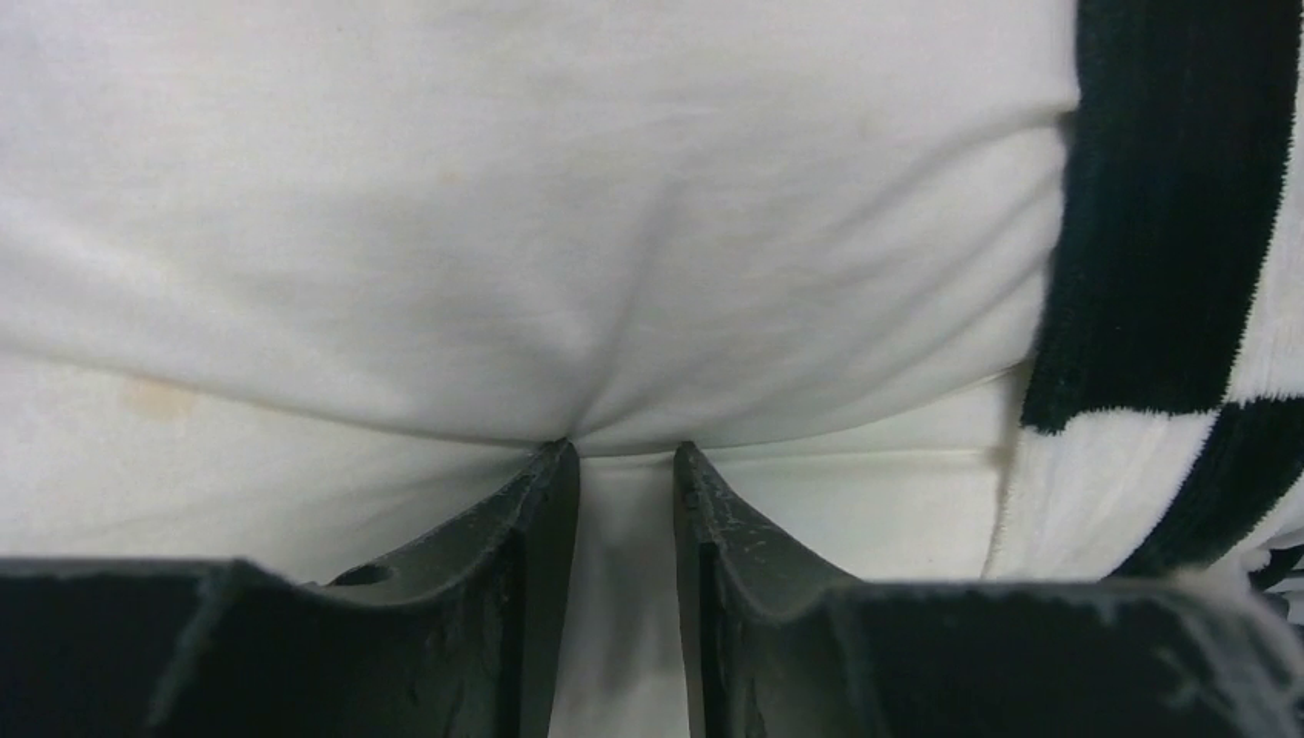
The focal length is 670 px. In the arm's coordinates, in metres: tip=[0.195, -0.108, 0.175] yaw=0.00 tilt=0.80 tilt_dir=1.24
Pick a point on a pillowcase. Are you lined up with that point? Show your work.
Pillowcase: pixel (1169, 200)
Going straight down, the gripper lands at: (623, 450)
Gap right in the picture ≈ 0.110 m
Gap up in the picture ≈ 0.057 m
Picture right, in the arm's axes = (cos(yaw), sin(yaw)) = (cos(0.00), sin(0.00)) = (1.000, 0.000)
Picture up, in the arm's axes = (-sin(yaw), cos(yaw)) = (0.000, 1.000)
Move = gap right × picture right + gap up × picture up = 0.110 × (1.000, 0.000) + 0.057 × (0.000, 1.000) = (0.110, 0.057) m
New position = tip + move = (0.195, -0.108) + (0.110, 0.057) = (0.305, -0.051) m
Length of the move = √(0.110² + 0.057²) = 0.124 m
Lined up (within 0.02 m)? 0.124 ≥ 0.02, so no
